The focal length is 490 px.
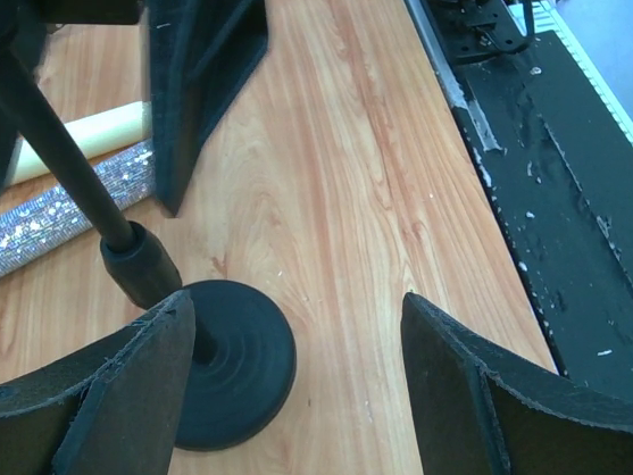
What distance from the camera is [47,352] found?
0.325 m

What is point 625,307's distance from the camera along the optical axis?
0.315 m

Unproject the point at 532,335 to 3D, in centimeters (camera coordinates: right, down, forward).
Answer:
(13.6, 6.2, 31.3)

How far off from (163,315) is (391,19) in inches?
17.99

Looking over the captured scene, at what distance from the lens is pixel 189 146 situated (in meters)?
0.145

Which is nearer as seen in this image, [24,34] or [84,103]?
[24,34]

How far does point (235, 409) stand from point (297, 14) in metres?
0.400

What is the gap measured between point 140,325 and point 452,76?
15.88 inches

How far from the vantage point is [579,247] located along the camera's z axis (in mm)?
340

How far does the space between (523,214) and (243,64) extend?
260mm

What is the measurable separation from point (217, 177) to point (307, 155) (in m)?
0.075

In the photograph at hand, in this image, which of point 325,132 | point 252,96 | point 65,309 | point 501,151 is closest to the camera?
point 65,309

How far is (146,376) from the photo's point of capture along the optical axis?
0.321 ft

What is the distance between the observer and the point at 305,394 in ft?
0.987

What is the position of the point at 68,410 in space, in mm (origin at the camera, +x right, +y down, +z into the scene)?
(-34, 24, 65)

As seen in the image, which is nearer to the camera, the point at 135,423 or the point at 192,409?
the point at 135,423

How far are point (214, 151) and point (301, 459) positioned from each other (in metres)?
0.253

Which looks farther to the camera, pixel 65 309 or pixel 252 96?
pixel 252 96

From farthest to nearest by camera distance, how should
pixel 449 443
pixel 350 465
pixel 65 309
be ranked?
pixel 65 309
pixel 350 465
pixel 449 443

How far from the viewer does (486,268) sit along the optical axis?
0.340 metres

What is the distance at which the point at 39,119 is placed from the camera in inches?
5.26

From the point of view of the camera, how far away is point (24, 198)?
400 millimetres

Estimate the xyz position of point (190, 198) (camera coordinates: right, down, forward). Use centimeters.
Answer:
(-10.1, -3.1, 38.9)
